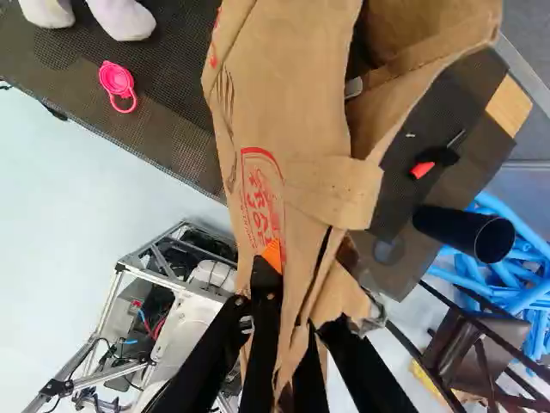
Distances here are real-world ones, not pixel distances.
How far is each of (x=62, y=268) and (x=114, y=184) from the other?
1.843 ft

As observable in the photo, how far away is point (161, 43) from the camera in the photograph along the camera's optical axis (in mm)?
377

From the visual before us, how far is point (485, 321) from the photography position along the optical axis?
0.853 meters

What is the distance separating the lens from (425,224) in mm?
474

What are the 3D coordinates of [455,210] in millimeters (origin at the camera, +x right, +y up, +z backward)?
(364, 10, -428)

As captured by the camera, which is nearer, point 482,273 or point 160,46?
point 160,46

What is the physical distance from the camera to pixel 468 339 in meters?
0.847

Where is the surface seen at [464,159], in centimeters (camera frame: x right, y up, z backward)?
(44.0, 13.5, -48.9)

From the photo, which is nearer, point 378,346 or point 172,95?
point 172,95

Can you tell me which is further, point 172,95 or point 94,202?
point 94,202

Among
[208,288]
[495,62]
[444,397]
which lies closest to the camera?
[495,62]

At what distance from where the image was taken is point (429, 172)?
487mm

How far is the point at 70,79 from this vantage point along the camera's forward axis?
37.4 centimetres

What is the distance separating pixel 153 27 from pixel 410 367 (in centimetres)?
214.6

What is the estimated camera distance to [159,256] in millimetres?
592

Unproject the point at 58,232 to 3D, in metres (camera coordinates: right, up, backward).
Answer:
(-1.167, -0.092, -1.030)

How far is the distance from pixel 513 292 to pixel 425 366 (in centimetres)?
72.7

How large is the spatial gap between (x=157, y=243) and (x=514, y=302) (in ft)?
5.949

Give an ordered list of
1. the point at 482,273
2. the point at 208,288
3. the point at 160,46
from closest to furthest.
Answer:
1. the point at 160,46
2. the point at 208,288
3. the point at 482,273

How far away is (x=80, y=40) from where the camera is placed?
1.184 ft

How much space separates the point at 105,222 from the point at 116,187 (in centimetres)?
20.0

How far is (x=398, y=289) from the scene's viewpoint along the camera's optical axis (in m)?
0.554

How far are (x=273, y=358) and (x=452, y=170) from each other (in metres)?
0.601
